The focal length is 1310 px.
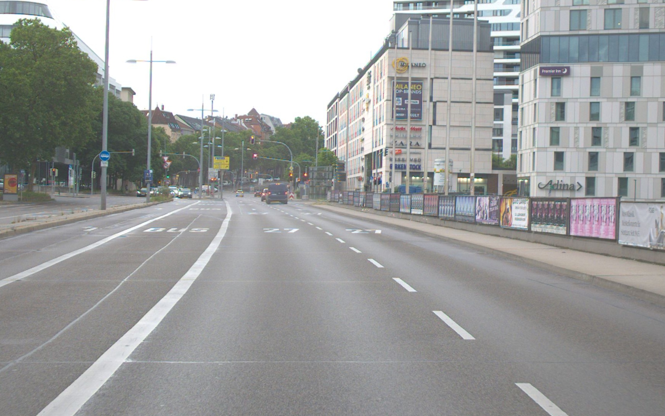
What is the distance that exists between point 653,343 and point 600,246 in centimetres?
1679

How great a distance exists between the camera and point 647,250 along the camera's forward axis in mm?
26159

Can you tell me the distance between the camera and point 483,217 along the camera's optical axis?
43638mm

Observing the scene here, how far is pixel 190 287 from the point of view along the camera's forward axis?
63.3 feet

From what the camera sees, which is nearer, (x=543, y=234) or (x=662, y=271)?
(x=662, y=271)

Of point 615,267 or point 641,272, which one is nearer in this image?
point 641,272

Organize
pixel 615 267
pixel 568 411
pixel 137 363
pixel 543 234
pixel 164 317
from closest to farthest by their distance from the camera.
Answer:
pixel 568 411 → pixel 137 363 → pixel 164 317 → pixel 615 267 → pixel 543 234

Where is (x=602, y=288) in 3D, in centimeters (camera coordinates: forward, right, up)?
(2023, 416, -123)

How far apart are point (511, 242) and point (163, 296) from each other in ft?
55.1

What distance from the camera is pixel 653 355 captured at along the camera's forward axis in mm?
12111

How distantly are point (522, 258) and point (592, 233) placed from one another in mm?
2458

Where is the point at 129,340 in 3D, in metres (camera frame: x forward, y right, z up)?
(12.99, -2.01, -1.30)

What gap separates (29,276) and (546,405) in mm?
13671

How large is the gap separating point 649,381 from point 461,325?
4.28 meters

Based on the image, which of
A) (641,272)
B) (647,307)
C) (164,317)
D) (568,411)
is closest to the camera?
(568,411)

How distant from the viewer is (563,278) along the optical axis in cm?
2209

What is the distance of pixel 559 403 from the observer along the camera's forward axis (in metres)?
9.41

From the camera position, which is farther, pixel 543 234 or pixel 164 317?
pixel 543 234

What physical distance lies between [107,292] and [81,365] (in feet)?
24.2

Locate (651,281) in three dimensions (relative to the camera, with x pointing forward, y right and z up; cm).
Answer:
(1996, 483, -110)

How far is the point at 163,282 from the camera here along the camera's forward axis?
20.1 metres

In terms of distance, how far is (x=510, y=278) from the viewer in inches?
862

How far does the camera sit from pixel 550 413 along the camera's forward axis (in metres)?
9.08
